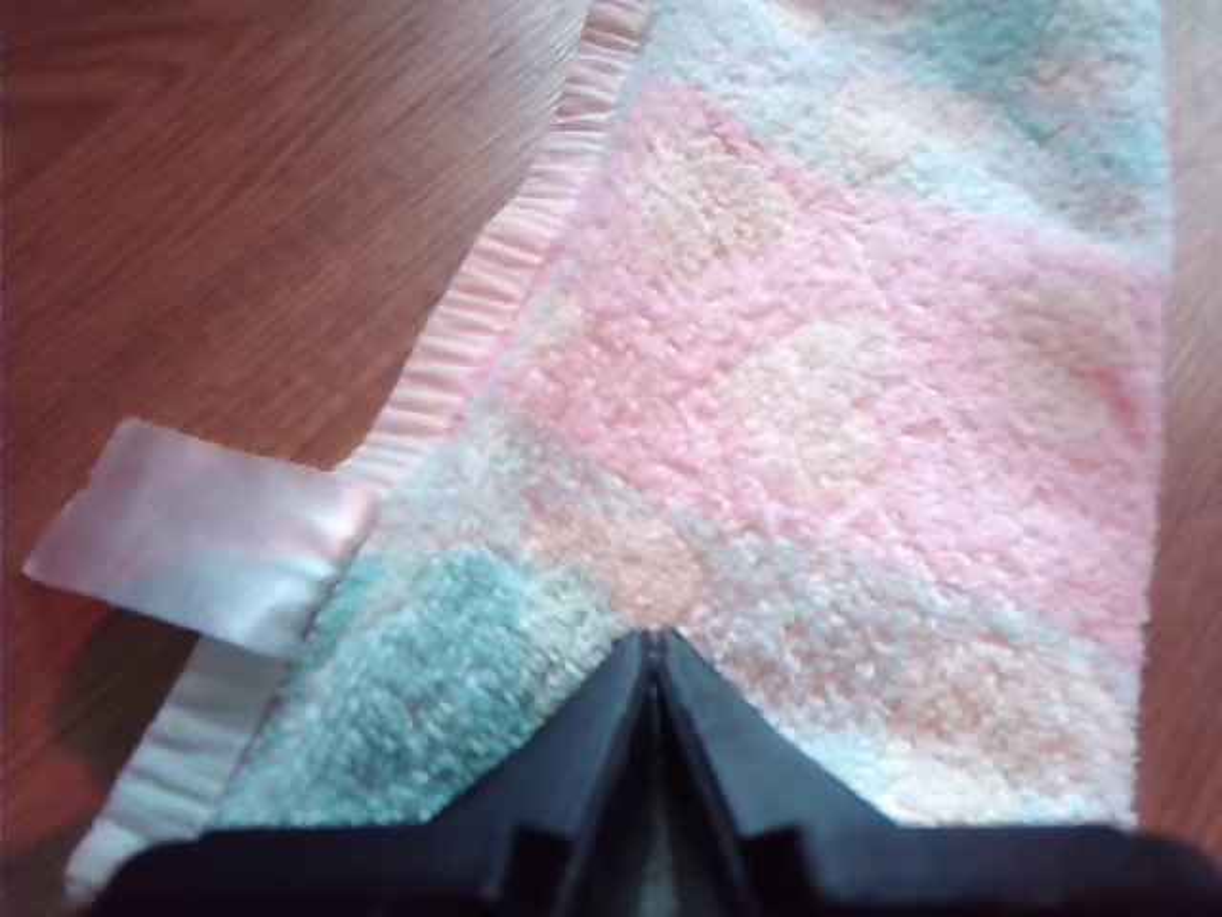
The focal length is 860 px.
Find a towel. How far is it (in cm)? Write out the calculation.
Pixel: (783, 381)
Edges: (382, 412), (1159, 412)
Apparent span = 1159 - 382 = 777 px
Physical span ~ 14.6 cm
Distance from the camera = focal length * physical span / apparent span = 860 * 14.6 / 777 = 16.2 cm
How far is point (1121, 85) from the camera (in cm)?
19.8
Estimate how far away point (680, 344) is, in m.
0.158
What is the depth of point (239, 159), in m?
0.180
